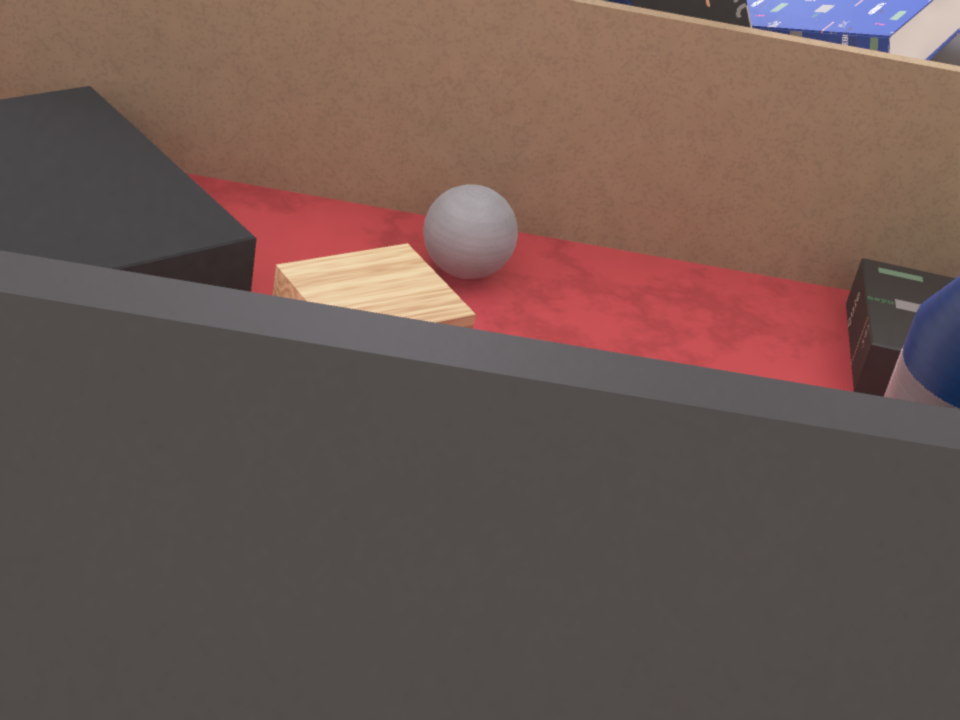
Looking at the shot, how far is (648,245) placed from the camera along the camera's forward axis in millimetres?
789

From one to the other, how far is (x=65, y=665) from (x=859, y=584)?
24.2 centimetres

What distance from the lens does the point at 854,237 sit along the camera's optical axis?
2.560ft

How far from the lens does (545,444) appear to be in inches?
17.61

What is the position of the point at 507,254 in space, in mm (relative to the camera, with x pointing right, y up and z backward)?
(12, 47, -729)

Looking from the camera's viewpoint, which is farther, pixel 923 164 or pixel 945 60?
pixel 945 60

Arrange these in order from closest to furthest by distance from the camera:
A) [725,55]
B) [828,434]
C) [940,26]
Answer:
1. [828,434]
2. [725,55]
3. [940,26]

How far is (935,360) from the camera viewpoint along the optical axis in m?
0.56

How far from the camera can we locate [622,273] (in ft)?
2.54

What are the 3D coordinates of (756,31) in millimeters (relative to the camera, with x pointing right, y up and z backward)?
(124, 147, -730)

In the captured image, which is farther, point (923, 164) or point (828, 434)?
point (923, 164)

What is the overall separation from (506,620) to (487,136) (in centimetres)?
33.2

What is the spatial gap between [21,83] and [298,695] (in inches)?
14.99

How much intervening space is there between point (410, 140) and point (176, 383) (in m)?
0.35

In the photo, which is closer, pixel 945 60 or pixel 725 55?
pixel 725 55

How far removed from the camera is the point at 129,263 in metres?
0.64

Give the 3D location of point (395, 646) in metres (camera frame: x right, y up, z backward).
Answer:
(-0.026, -0.087, -0.492)

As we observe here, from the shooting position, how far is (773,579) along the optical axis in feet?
1.54

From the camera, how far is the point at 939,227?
77.5 cm

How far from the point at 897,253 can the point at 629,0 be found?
23.1 centimetres

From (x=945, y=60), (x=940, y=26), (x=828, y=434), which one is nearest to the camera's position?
(x=828, y=434)

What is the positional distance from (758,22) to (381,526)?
1.575 feet

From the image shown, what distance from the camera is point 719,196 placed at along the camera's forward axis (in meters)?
0.77
